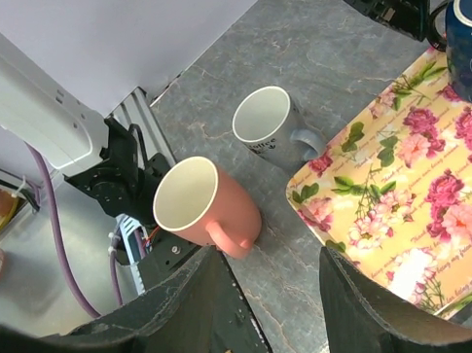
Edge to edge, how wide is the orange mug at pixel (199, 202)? 7.3 centimetres
